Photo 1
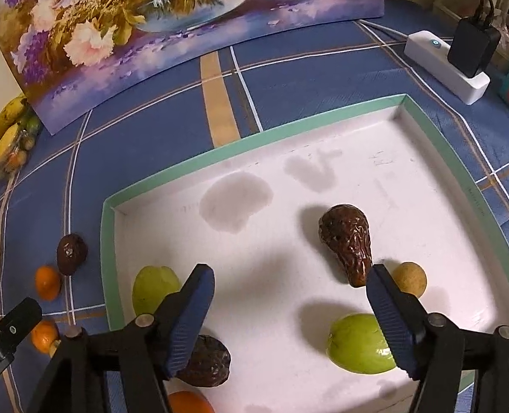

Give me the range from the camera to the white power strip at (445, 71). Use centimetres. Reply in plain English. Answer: Close to 21.0 cm.
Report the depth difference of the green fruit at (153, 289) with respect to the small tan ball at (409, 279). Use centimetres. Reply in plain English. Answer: The gap is 2.1 cm.
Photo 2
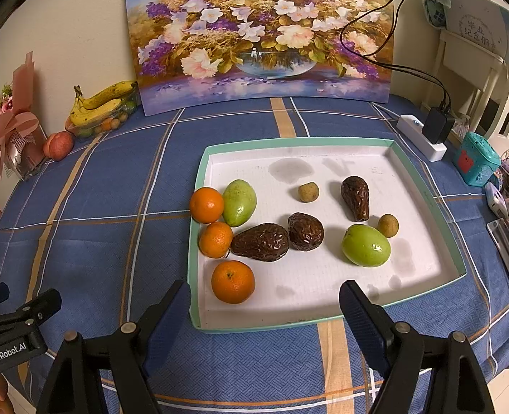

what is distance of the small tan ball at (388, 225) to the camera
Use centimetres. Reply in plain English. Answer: Depth: 20.3 cm.
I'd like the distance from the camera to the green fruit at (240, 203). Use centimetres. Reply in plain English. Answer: 21.8 cm from the camera.
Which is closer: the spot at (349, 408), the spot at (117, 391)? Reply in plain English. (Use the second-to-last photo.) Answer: Going with the spot at (349, 408).
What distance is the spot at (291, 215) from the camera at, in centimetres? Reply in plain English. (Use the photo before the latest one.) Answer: 19.5 cm or so.
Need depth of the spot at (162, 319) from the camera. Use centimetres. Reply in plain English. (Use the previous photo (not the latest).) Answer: Around 7.8 cm.
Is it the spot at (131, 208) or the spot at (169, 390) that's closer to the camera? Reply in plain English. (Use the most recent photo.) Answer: The spot at (169, 390), by the look of it.
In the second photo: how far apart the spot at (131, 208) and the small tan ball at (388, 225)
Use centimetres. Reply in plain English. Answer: ~32.1 cm
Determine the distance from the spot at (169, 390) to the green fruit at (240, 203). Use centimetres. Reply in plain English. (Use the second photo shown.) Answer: Roughly 19.7 cm in a straight line.
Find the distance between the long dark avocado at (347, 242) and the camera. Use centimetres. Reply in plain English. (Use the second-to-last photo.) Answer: It's 15.2 cm away.
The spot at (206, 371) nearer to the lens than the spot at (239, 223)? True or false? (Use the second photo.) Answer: true
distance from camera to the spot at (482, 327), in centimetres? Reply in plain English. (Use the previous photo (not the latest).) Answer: 12.4 cm.
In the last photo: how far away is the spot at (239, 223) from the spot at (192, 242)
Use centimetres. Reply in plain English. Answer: They're about 5.1 cm apart.
